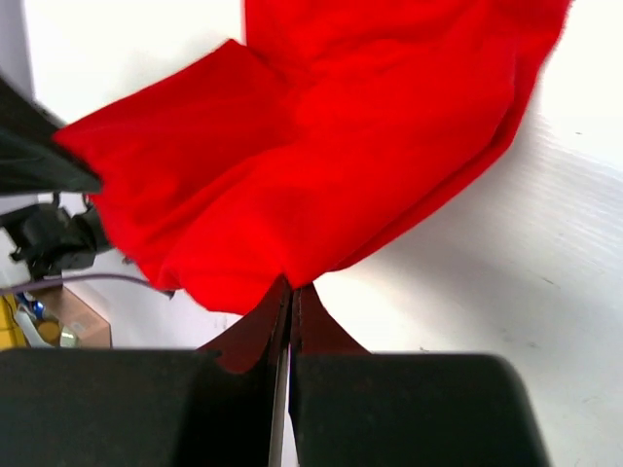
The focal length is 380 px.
1. What's the camera depth reading for the red cloth at <321, 146>? (Unit: cm) Just the number.
25.6
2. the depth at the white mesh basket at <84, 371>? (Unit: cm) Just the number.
White mesh basket not visible
